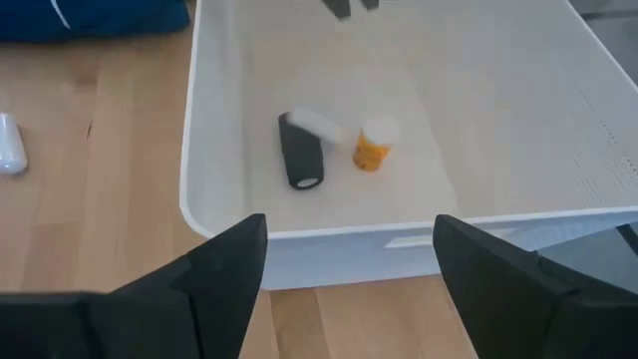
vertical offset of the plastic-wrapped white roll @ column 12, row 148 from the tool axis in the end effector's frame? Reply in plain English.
The gripper's vertical error to the plastic-wrapped white roll @ column 12, row 148, expressed in its own frame, is 3.7 cm down.
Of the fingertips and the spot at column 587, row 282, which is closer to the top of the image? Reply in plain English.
The fingertips are closer to the top edge than the spot at column 587, row 282.
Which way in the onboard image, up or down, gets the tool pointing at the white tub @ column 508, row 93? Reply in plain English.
In the wrist camera image, pointing straight at the white tub requires the gripper to move up.
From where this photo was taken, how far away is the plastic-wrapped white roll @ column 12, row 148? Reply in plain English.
The scene depth at the plastic-wrapped white roll @ column 12, row 148 is 36.1 cm.
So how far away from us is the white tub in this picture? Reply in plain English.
The z-distance from the camera to the white tub is 33.8 cm.
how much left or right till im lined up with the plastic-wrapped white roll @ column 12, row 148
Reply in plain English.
The lateral shift required before the jaws line up with the plastic-wrapped white roll @ column 12, row 148 is 35.8 cm to the left.
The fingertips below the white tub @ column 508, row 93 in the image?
Yes.
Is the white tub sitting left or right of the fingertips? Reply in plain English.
The lateral correction needed for the white tub is to the right.
